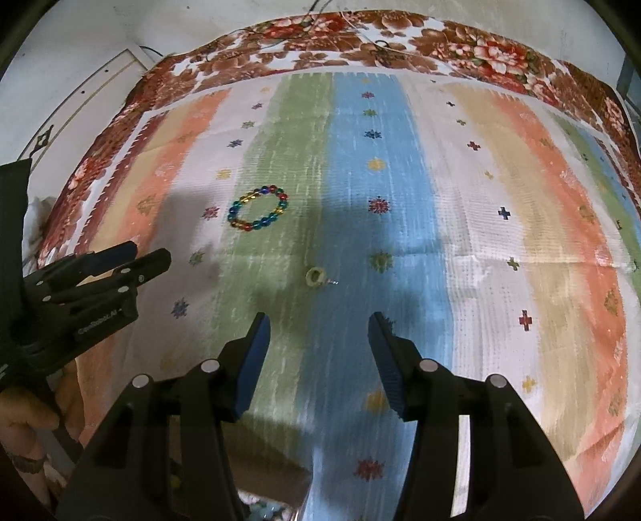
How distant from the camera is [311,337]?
19.1 cm

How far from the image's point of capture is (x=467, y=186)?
0.23m

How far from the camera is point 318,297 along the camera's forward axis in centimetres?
20.6

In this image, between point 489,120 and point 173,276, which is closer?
point 173,276

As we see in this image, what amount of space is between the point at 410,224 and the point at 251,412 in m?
0.22

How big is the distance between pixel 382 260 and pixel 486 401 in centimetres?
16.1

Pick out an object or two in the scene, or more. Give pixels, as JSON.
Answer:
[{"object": "box", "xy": [259, 504]}, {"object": "small ring", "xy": [315, 277]}]

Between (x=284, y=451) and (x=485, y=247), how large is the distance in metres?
0.26

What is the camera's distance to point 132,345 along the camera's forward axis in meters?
0.20

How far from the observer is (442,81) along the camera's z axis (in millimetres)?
354

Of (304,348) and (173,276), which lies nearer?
(304,348)

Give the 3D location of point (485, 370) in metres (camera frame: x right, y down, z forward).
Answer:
(0.135, 0.091, 0.154)

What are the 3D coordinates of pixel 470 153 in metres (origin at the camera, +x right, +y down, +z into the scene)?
(0.195, -0.137, 0.254)

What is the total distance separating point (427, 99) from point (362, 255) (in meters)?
0.32

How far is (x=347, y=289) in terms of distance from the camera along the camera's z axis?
0.20m

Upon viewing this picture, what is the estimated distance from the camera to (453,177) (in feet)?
0.79

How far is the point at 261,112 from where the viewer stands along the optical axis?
348 millimetres

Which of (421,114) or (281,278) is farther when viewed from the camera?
(421,114)
